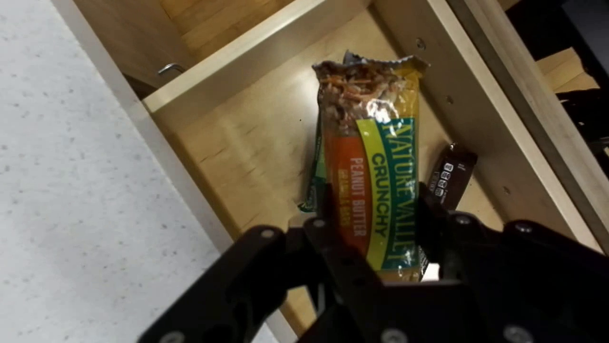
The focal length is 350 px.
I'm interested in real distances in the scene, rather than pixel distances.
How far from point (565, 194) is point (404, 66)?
21.2 cm

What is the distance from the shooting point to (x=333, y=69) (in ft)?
0.478

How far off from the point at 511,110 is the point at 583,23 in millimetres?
110

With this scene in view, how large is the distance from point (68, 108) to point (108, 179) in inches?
1.82

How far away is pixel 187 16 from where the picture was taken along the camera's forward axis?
105.5 cm

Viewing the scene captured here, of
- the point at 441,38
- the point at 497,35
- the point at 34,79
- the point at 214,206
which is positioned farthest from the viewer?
the point at 214,206

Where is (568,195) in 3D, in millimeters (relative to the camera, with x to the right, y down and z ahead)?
(201, 22, 268)

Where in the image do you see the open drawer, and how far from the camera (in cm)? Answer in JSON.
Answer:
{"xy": [256, 157], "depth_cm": 35.5}

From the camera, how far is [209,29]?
1057 mm

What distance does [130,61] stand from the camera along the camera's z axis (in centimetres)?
32.7

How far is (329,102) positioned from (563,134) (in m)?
0.204

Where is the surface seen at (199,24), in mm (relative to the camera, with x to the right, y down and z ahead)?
(-329, -436, 1056)

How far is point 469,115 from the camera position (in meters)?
0.308

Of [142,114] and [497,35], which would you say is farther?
[497,35]

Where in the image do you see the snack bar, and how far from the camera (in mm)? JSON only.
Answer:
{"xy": [373, 166], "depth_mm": 146}

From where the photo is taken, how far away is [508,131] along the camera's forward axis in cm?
26.8

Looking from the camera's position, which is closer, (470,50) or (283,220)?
(470,50)

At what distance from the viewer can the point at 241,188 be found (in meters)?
0.356

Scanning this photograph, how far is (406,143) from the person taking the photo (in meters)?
0.144
